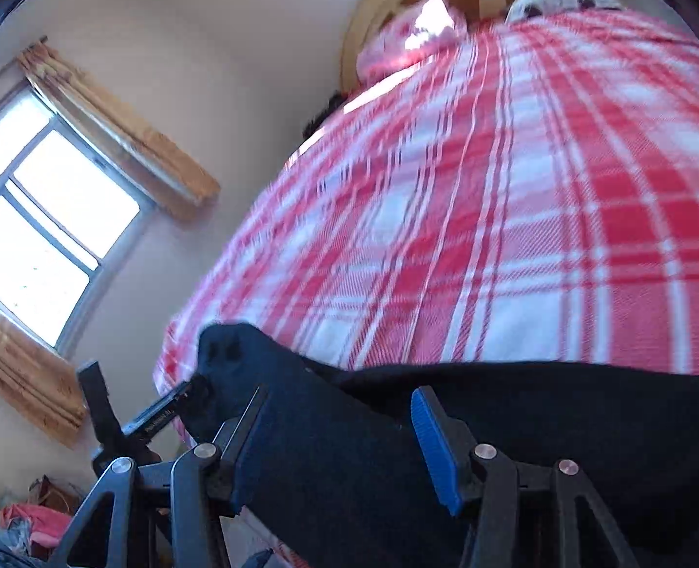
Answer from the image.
[request] For this image, determine the depth of the spot at pixel 328,186.
(A) 53 centimetres
(B) 105 centimetres
(C) 27 centimetres
(D) 207 centimetres
[reply] A
[request] Farther one, the spot at pixel 424,529 or the spot at pixel 241,261?
(A) the spot at pixel 424,529
(B) the spot at pixel 241,261
[reply] B
[request] What depth does the camera see the spot at pixel 90,248 at?
(A) 114 centimetres
(B) 182 centimetres
(C) 463 centimetres
(D) 290 centimetres
[reply] A
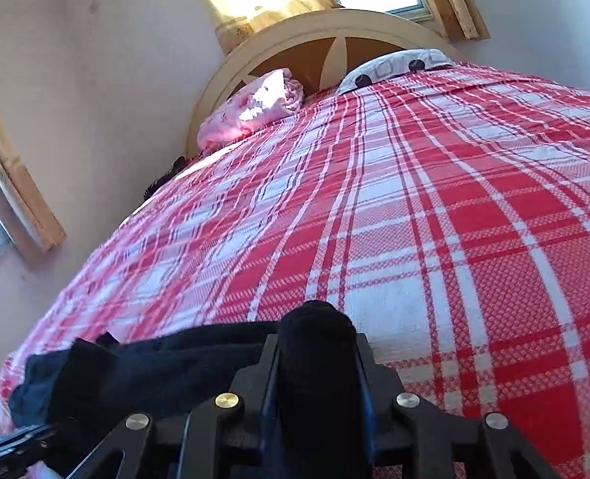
[request] For this image, determine the depth of the spot at pixel 406,424.
(A) 6 centimetres
(B) 11 centimetres
[reply] A
[request] Farther one, the spot at pixel 159,369 or the spot at pixel 240,81?
(A) the spot at pixel 240,81
(B) the spot at pixel 159,369
[reply] A
[request] What depth does the camera see the spot at pixel 211,191 at?
(A) 136 centimetres
(B) 30 centimetres
(C) 64 centimetres
[reply] C
